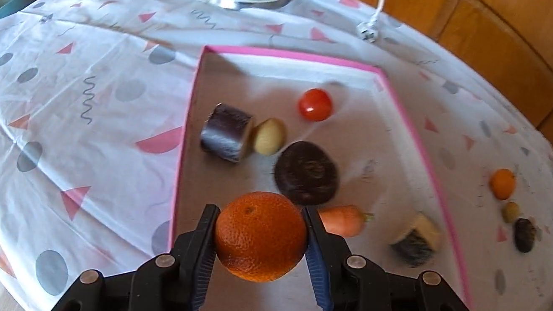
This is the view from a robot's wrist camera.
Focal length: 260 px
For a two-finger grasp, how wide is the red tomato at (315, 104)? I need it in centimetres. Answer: In reality, the red tomato at (315, 104) is 3.0 cm wide.
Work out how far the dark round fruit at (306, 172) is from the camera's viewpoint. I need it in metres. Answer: The distance from the camera to the dark round fruit at (306, 172) is 0.159 m.
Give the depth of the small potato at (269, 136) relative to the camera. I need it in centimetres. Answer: The camera sees the small potato at (269, 136) at a depth of 17.2 cm.
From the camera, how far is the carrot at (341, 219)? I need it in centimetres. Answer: In camera coordinates, the carrot at (341, 219) has a depth of 14.6 cm.
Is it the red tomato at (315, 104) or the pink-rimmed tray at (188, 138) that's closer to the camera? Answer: Between the red tomato at (315, 104) and the pink-rimmed tray at (188, 138), the one that comes first in depth is the pink-rimmed tray.
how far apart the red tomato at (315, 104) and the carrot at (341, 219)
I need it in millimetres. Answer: The red tomato at (315, 104) and the carrot at (341, 219) are 96 mm apart.
